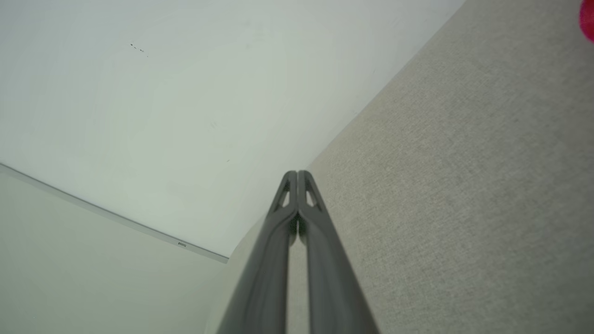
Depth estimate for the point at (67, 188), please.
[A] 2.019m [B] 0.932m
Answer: [B]
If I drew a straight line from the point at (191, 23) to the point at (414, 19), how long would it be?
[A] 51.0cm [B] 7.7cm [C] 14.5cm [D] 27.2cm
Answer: [A]
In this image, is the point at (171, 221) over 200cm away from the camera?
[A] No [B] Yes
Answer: [A]
